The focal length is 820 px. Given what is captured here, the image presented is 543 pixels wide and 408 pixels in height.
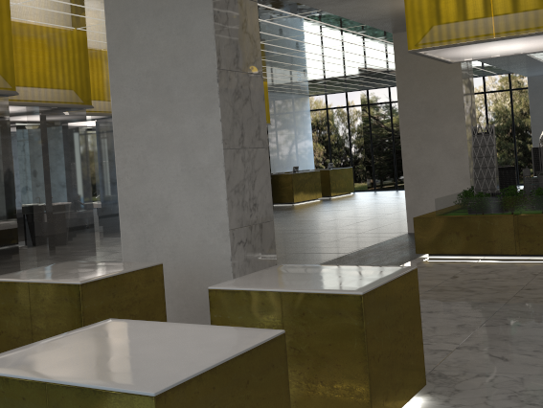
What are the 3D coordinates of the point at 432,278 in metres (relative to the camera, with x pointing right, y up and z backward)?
(2.59, -1.24, -15.20)

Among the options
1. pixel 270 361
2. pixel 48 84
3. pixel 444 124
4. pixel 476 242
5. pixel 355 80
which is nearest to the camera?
pixel 270 361

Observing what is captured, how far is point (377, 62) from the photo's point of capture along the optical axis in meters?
35.8

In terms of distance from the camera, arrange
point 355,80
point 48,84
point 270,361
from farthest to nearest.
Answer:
point 355,80, point 48,84, point 270,361

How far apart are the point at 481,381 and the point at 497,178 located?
1166 centimetres

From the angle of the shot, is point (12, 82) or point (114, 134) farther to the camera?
point (12, 82)

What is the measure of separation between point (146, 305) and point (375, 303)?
109 inches

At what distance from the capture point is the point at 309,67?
35.2 metres

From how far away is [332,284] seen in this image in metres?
6.97

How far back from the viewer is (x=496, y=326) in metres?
11.0

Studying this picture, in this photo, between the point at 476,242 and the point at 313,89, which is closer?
the point at 476,242

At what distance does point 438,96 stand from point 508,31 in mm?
6493

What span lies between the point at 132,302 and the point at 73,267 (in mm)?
874

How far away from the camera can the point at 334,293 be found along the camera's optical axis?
662cm

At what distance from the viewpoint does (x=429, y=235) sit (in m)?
17.8

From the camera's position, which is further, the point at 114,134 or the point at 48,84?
the point at 48,84

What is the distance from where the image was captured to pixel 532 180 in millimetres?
19268

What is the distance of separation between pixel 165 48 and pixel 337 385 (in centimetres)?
543

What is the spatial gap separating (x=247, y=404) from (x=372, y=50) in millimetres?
27640

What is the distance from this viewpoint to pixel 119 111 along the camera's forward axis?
35.6 ft

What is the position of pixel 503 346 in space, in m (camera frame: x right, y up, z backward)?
(2.39, -1.53, -9.95)

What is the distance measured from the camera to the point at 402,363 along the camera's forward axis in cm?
737

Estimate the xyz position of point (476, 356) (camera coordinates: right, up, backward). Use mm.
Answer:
(2022, -1573, -9464)
